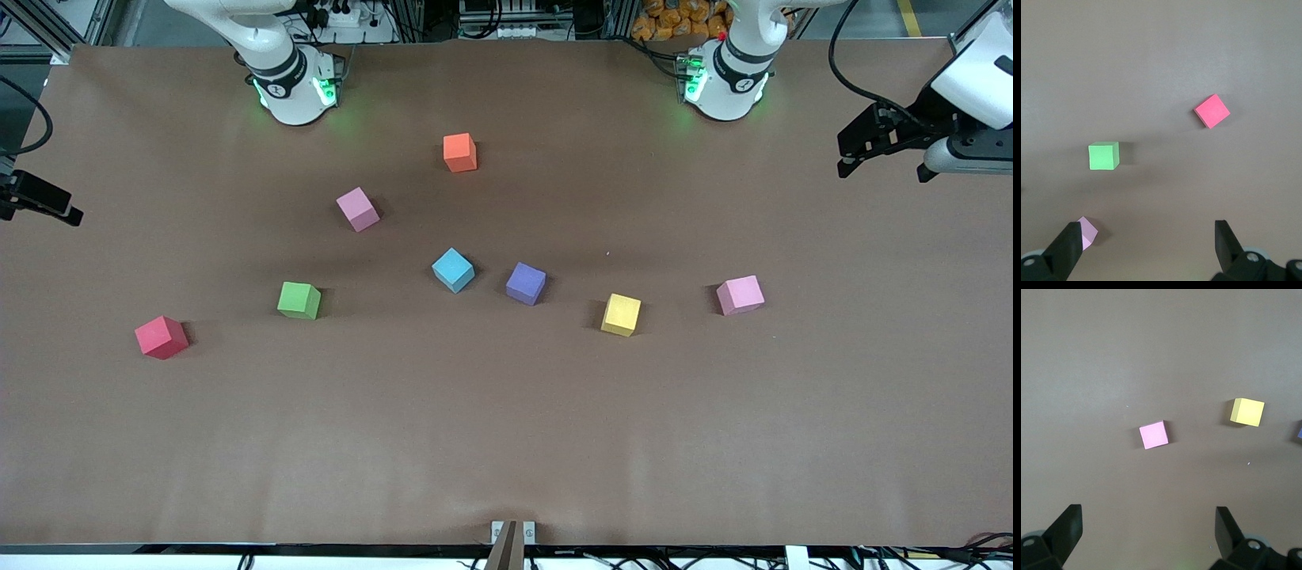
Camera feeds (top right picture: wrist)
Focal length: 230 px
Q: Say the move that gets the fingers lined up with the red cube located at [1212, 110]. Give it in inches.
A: To line the gripper up with the red cube located at [1212, 110], it should move 5.0 inches right and 3.5 inches up.
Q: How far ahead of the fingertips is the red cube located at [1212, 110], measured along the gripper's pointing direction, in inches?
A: For the fingertips to be even with the red cube located at [1212, 110], the arm must advance 14.6 inches.
